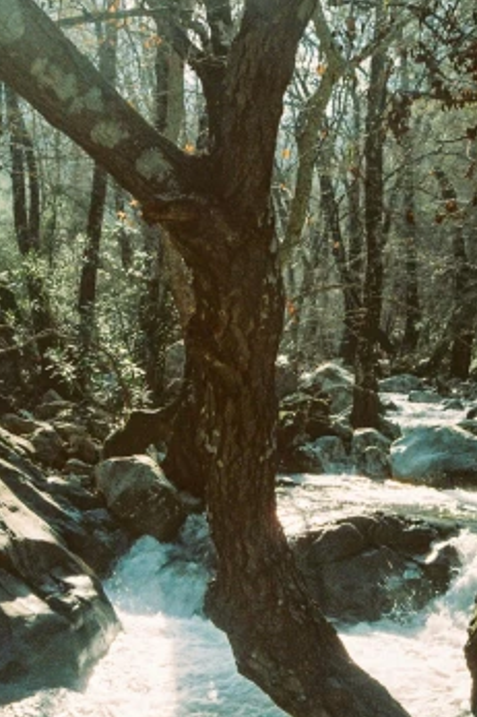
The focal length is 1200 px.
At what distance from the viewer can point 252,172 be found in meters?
3.82

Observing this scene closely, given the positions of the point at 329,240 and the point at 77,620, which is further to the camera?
the point at 329,240

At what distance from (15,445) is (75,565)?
275 centimetres

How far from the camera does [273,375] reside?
3918 millimetres

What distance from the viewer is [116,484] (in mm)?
13219

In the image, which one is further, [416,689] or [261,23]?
[416,689]

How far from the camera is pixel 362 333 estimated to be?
20.0m

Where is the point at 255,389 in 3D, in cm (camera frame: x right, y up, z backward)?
(5, -10, -390)

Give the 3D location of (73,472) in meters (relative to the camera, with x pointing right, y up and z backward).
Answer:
(-1.93, -1.33, -14.19)

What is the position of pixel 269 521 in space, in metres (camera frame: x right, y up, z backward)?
(0.10, -0.54, -3.98)

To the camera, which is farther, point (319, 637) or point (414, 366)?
point (414, 366)

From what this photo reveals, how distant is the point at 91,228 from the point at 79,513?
362 inches

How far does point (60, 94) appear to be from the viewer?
3700mm

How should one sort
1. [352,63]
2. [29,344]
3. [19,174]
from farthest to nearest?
1. [19,174]
2. [29,344]
3. [352,63]

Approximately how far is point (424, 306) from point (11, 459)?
1014 inches

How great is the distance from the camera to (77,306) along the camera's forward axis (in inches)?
783

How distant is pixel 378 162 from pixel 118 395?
19.3 ft

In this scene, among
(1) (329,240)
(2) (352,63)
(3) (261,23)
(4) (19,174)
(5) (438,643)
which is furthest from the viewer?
(4) (19,174)

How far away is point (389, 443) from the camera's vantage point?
1855 cm

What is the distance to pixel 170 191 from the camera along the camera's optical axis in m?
3.77

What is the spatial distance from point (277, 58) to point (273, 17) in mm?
125

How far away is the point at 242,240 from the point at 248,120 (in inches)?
14.7

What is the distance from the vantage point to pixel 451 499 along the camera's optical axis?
14856 mm
